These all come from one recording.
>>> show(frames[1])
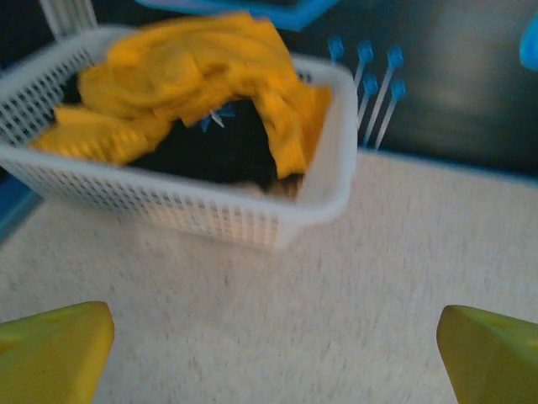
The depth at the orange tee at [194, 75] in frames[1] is 34 cm.
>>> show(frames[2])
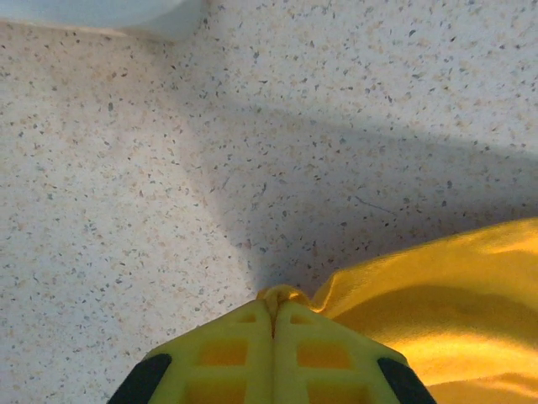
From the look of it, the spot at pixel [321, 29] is 19 cm from the camera.
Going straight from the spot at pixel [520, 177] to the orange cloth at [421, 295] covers 9 cm.
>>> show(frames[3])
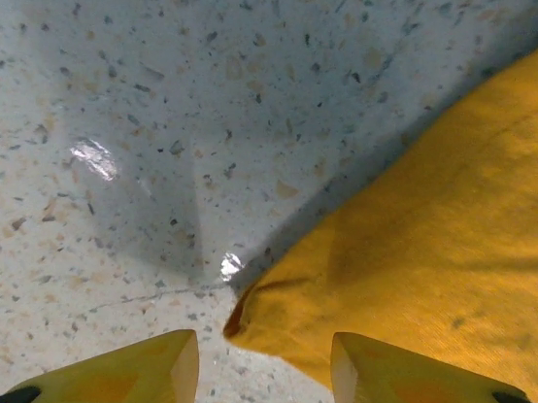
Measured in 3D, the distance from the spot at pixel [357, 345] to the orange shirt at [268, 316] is 3 cm.
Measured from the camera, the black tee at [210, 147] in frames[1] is 32 cm away.
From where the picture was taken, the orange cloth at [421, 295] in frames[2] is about 18 cm away.
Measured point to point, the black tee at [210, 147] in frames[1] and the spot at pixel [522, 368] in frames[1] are 29 cm apart.
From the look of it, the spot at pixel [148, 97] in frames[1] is 34 cm from the camera.
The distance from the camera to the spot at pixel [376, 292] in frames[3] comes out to 10 cm.
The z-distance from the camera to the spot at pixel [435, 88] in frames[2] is 19 cm.
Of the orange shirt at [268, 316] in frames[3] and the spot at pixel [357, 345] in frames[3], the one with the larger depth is the orange shirt at [268, 316] in frames[3].
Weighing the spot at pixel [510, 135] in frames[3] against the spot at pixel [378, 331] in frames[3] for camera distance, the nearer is the spot at pixel [510, 135] in frames[3].
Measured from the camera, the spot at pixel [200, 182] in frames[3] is 9 cm away.
